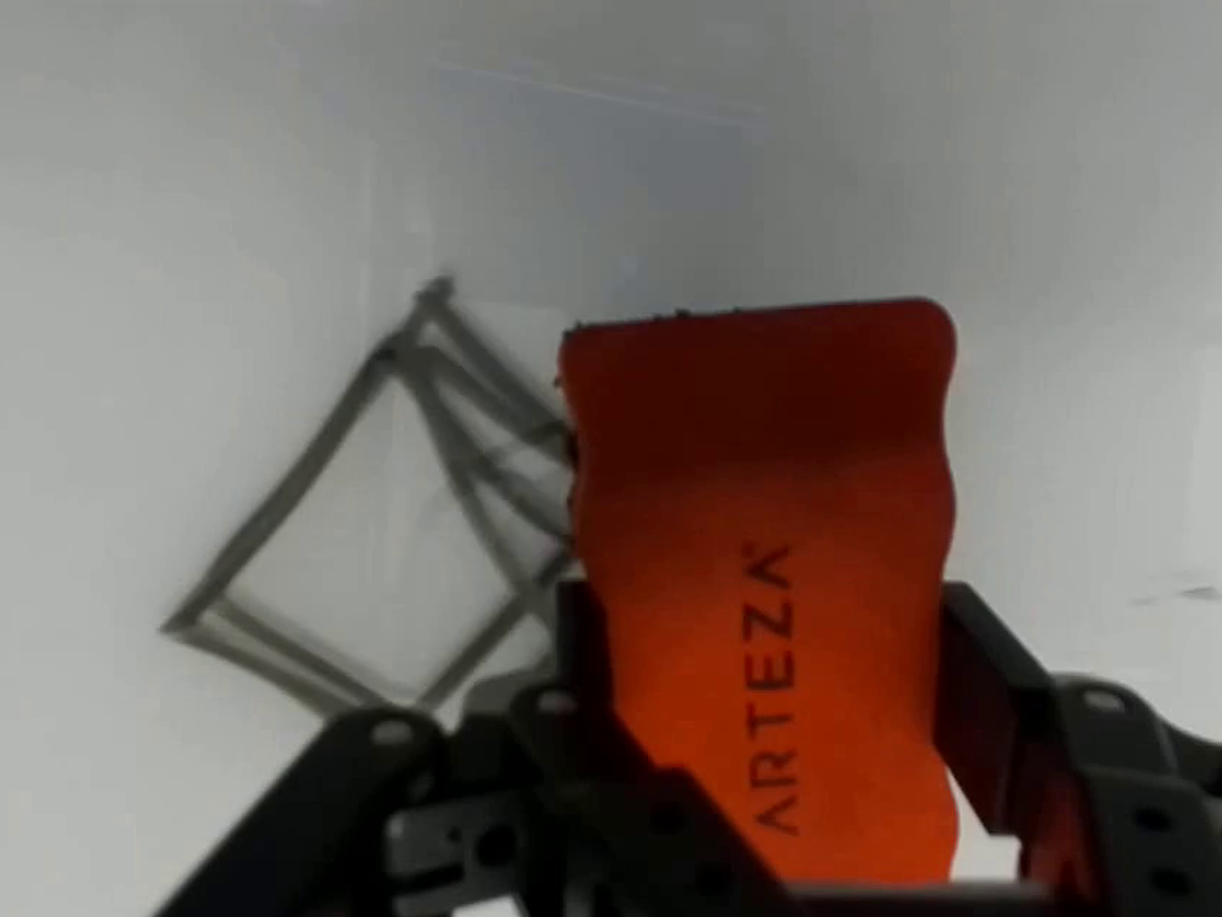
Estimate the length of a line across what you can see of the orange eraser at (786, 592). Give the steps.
Real span ≈ 5.1 cm
Edges: (592, 593), (938, 592)
Span in pixels = √((938 - 592)² + (593 - 592)²) = 346 px
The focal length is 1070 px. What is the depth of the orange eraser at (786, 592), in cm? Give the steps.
Depth = focal length × real span / span in pixels = 1070 × 5.1 / 346 = 15.8 cm
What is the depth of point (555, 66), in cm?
20.6
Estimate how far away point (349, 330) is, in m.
0.216
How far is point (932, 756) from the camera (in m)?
0.156
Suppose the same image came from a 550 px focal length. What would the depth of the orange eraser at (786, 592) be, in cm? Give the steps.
Depth = focal length × real span / span in pixels = 550 × 5.1 / 346 = 8.1 cm
